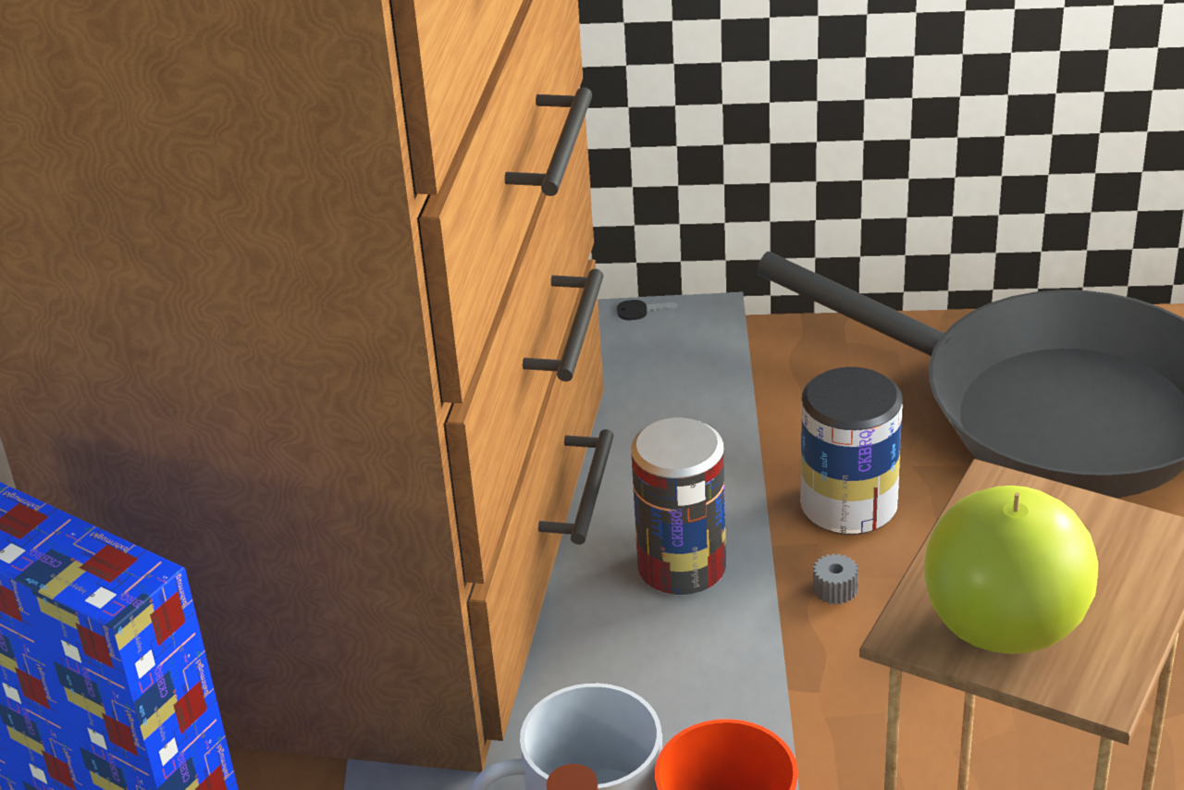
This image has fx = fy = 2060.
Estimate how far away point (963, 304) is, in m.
2.024
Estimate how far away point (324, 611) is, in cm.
132.3
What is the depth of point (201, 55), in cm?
107.8
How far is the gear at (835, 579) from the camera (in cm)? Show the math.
True size: about 3.6 cm
Opposite edges: (835, 555), (835, 604)
Apparent size = 604 - 555 = 49 px
Depth = focal length * true size / apparent size = 2060 * 3.6 / 49 = 151.3 cm
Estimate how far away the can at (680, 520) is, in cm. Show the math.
True size: about 13.2 cm
Opposite edges: (675, 418), (685, 595)
Apparent size = sqrt((685 - 675)^2 + (595 - 418)^2) = 177 px
Depth = focal length * true size / apparent size = 2060 * 13.2 / 177 = 153.6 cm
